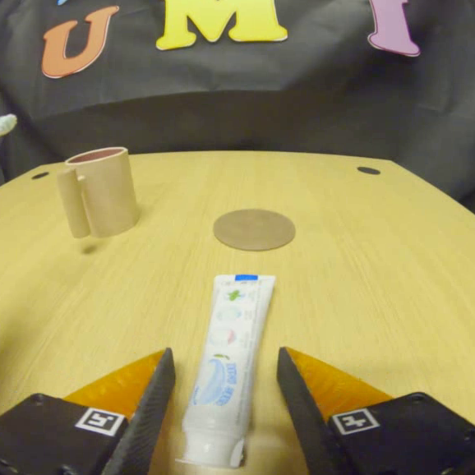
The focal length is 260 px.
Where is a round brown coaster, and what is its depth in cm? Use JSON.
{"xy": [247, 229], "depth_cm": 29.6}
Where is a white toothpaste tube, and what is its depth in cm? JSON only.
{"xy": [218, 406], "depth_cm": 11.0}
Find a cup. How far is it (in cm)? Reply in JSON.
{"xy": [94, 182], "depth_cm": 24.9}
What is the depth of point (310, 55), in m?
0.488
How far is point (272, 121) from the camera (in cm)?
62.2
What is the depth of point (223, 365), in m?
0.135
